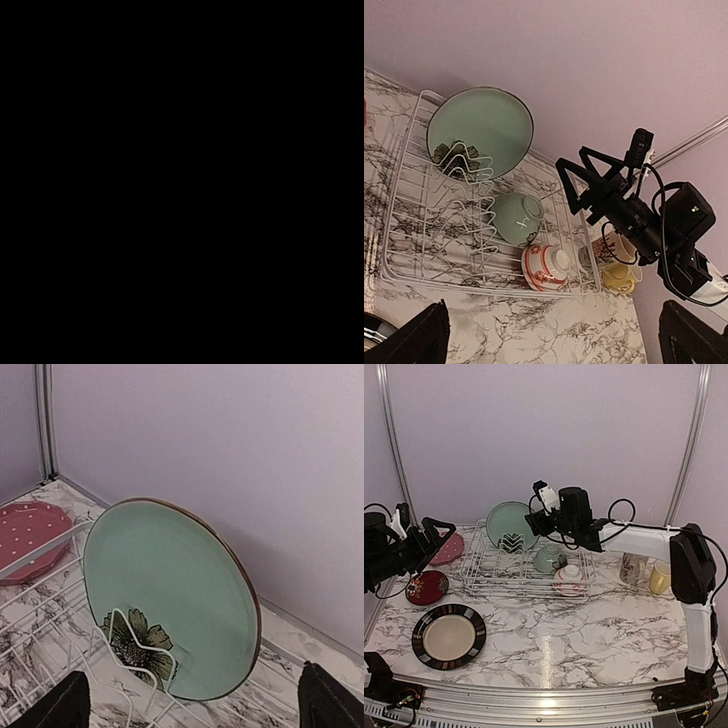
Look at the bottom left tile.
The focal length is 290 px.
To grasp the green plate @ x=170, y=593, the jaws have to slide left.
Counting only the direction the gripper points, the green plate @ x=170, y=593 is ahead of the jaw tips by 15 cm.
